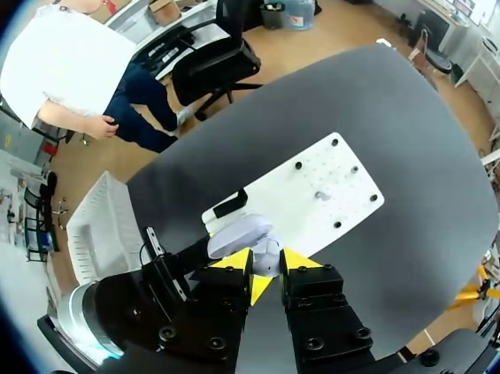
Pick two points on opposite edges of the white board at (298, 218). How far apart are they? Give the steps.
Real size ≈ 16.1 cm
Endpoints: (269, 171), (319, 251)
Apparent size = √((319 - 269)² + (251 - 171)²) = 94 px
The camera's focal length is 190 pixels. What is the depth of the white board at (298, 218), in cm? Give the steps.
Depth = focal length × real size / apparent size = 190 × 16.1 / 94 = 32.5 cm
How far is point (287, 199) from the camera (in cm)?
31.4
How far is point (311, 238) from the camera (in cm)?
29.4
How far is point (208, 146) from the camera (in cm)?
36.8
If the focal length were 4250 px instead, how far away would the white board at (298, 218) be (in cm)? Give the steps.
Depth = focal length × real size / apparent size = 4250 × 16.1 / 94 = 727.9 cm
